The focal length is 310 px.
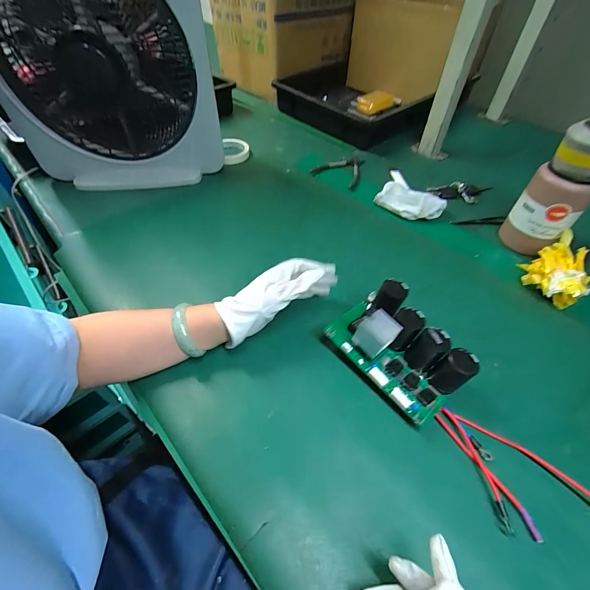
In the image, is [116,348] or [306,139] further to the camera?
[306,139]

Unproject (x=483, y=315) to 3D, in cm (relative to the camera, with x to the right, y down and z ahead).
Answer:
(27.7, 3.0, 46.0)

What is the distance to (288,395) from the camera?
377 mm

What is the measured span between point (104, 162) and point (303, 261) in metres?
0.498

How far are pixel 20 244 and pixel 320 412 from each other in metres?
0.888

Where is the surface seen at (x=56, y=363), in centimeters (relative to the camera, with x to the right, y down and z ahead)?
(-23.3, 6.7, 30.5)

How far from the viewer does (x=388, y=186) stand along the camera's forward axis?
25.09 inches

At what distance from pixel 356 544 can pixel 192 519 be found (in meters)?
0.209

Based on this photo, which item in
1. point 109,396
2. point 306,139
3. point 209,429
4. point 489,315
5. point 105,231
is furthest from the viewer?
point 306,139

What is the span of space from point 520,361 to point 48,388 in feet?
1.781

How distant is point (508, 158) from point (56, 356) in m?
0.993

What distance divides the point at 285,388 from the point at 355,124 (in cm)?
68.8

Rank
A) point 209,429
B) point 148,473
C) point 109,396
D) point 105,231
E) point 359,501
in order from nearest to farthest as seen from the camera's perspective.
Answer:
point 359,501 → point 209,429 → point 148,473 → point 105,231 → point 109,396

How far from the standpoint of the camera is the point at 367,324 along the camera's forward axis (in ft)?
1.230

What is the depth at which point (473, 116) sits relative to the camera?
953 millimetres

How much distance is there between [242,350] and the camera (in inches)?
16.45

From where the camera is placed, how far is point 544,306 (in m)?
0.480

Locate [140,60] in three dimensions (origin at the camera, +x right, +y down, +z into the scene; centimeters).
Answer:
(-25.7, -39.0, 52.1)

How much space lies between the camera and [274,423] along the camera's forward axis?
0.358 m

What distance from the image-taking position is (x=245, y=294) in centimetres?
38.5

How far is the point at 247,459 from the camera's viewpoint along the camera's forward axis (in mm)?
335

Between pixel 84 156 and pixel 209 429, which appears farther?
pixel 84 156
